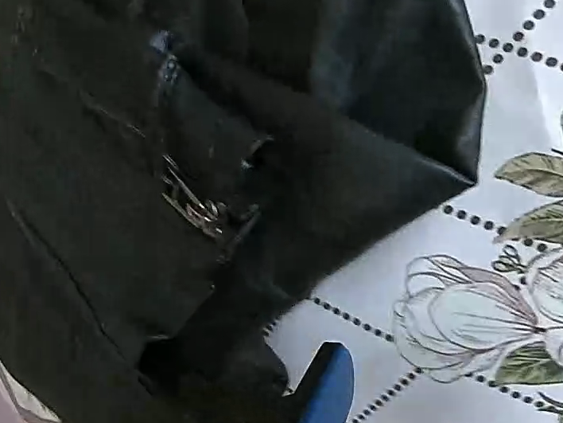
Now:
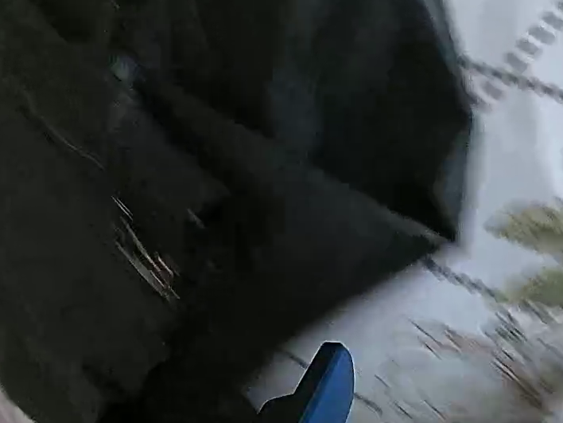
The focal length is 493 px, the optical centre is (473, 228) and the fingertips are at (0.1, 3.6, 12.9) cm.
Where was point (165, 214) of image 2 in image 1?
[214, 164]
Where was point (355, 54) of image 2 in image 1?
[385, 28]
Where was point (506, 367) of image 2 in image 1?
[510, 296]
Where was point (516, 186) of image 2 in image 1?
[519, 139]
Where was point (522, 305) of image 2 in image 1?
[524, 240]
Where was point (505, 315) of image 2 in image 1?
[509, 248]
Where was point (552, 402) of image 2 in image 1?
[551, 328]
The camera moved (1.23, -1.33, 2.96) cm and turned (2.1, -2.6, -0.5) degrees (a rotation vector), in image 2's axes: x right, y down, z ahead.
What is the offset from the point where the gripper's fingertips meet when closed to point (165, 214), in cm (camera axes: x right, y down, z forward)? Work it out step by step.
Match in image 1: (214, 164)
Lens distortion: too large to triangulate
Depth by eye ≈ 15.1 cm
Right of the camera ≈ -11.0 cm
Down from the camera ≈ -0.5 cm
From the fingertips = (right, down, depth) - fingertips = (-11.0, -0.5, 15.1) - (0.1, 3.6, 12.9) = (-11.1, -4.1, 2.2) cm
Is that point where the fingertips would close? no
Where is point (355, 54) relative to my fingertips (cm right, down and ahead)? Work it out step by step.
Match in image 1: (385, 28)
Lens distortion: significant, but it mostly cancels in the depth
Corrected for the turn = (385, 28) rotated by (-2.1, 2.6, 0.5) degrees = (411, 49)
Parallax in x = 411 - 355 = 56 px
Pixels from centre = 411 - 473 = -62 px
Depth = (focal length * move right - pixels from centre * move ahead) / parallax = (493 * 1.23 - (-62) * 2.96) / 56 = (606.39 - (-183.52)) / 56 = 789.91 / 56 = 14.1 cm
Right of the camera ≈ -3.6 cm
Down from the camera ≈ -5.3 cm
From the fingertips = (right, down, depth) - fingertips = (-3.6, -5.3, 14.1) - (0.1, 3.6, 12.9) = (-3.7, -8.9, 1.2) cm
Is that point where the fingertips would close? no
